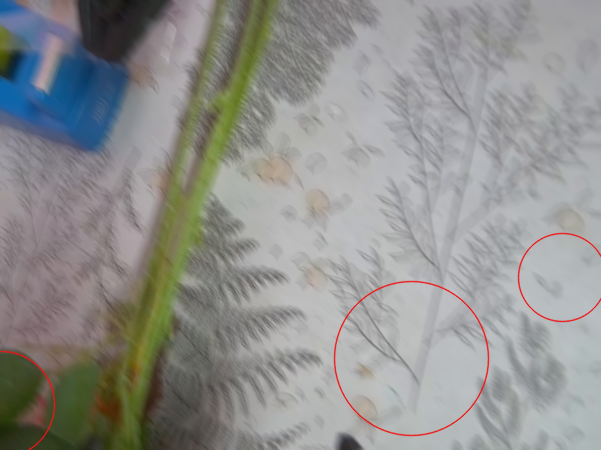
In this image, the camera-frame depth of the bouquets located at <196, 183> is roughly 0.165 meters.
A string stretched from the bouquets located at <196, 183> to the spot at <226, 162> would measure 0.024 meters.
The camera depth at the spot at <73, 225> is 0.185 meters.
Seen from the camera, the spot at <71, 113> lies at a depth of 0.166 meters.
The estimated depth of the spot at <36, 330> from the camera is 0.178 meters.
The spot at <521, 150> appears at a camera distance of 0.173 meters.
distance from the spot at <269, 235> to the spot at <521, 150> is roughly 0.108 meters
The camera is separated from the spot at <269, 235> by 0.176 meters.
